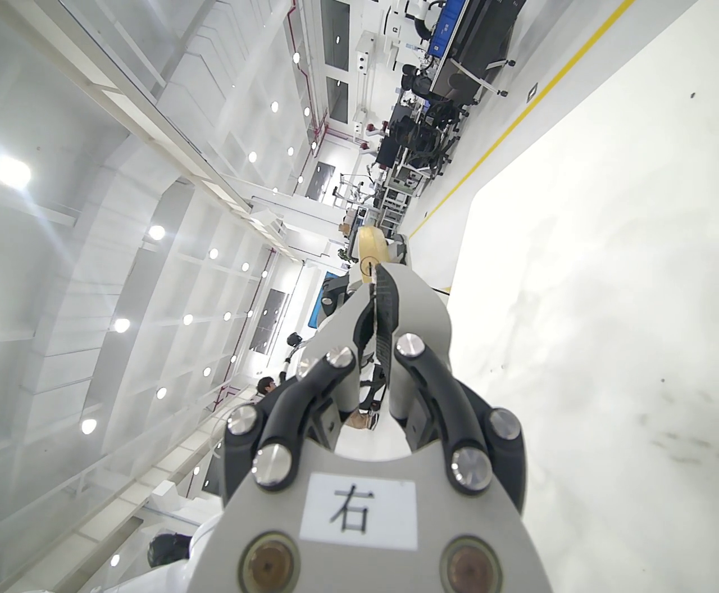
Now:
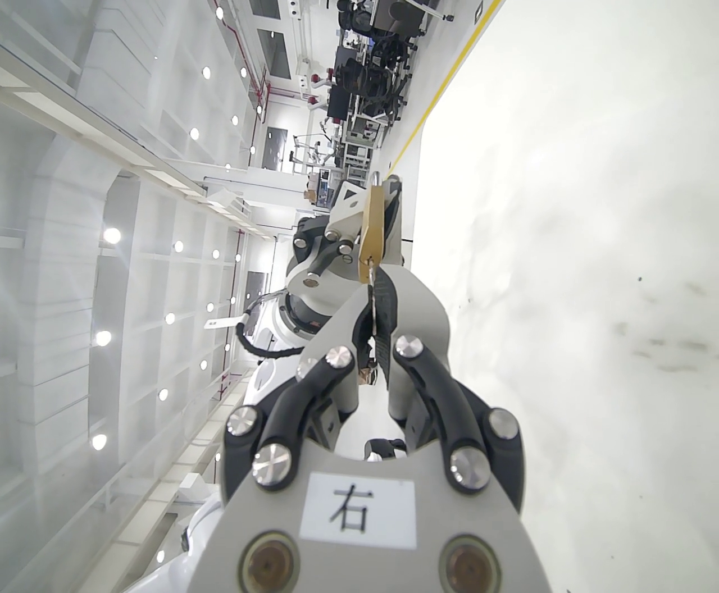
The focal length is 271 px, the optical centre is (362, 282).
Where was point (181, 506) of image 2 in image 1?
[149, 513]
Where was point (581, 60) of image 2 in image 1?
[634, 177]
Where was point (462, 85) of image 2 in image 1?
[516, 167]
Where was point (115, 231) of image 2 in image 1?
[160, 229]
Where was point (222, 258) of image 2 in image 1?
[250, 271]
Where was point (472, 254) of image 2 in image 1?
[509, 322]
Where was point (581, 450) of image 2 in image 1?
[597, 526]
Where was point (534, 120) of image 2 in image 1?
[584, 217]
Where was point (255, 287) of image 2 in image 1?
[273, 305]
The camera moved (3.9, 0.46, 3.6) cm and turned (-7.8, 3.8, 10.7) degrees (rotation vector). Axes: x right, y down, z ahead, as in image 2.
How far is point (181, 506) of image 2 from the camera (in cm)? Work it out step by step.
In image 1: (149, 513)
Lens distortion: too large to triangulate
Depth ≈ 437.9 cm
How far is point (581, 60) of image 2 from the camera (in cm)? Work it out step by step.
In image 1: (634, 177)
Lens distortion: too large to triangulate
Depth ≈ 21.2 cm
